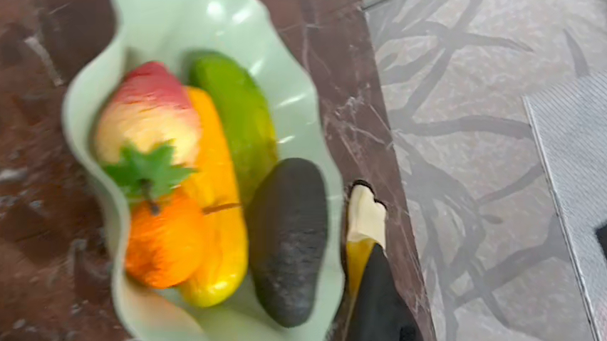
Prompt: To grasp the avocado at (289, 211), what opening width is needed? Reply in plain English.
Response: Measured across, the avocado at (289, 211) comes to 4.5 cm.

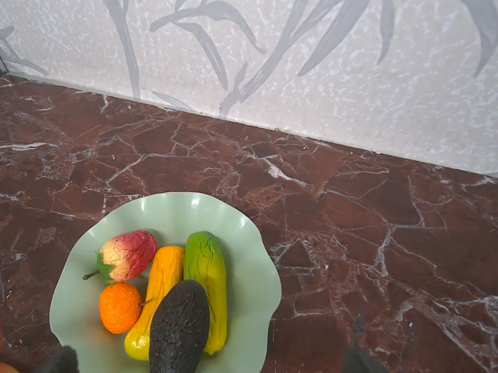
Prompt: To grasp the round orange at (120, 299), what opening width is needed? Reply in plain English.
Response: Measured across, the round orange at (120, 299) comes to 4.1 cm.

